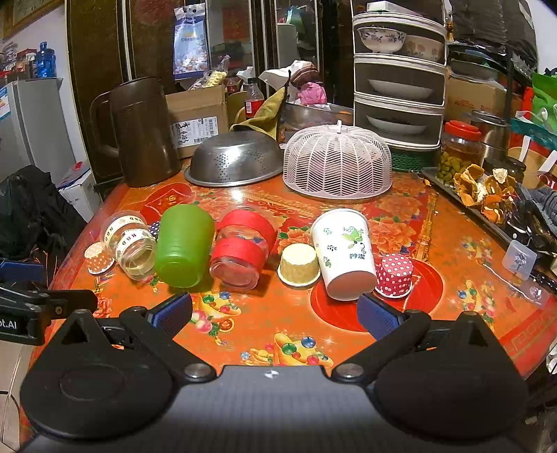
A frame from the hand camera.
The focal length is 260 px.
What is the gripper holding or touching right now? Nothing that can be seen
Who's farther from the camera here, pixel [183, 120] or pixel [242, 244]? Pixel [183, 120].
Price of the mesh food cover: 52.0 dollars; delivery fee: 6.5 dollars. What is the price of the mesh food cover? The mesh food cover costs 52.0 dollars.
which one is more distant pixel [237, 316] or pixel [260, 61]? Pixel [260, 61].
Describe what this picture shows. A black robot gripper reaches over a cluttered table with a colourful orange cover, where several cups and containers stand in front of bowls, a mesh food cover and stacked shelves.
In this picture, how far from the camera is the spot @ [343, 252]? 24.1 centimetres.
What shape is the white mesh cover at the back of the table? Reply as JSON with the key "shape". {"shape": "dome"}
